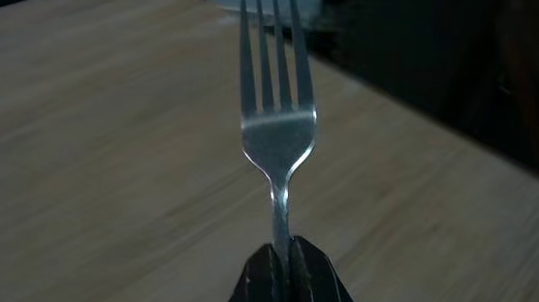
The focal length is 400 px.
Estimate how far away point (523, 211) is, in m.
0.299
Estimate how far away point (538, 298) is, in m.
0.253
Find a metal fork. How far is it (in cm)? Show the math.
Position in the image: (278, 132)
Endpoints: (242, 134), (314, 132)
Span in the image = √((314 − 242)² + (134 − 132)²) = 72 px
Actual span ≈ 2.3 cm
Distance = focal length × actual span / span in the image = 400 × 2.3 / 72 = 12.8 cm
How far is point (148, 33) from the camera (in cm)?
46.6
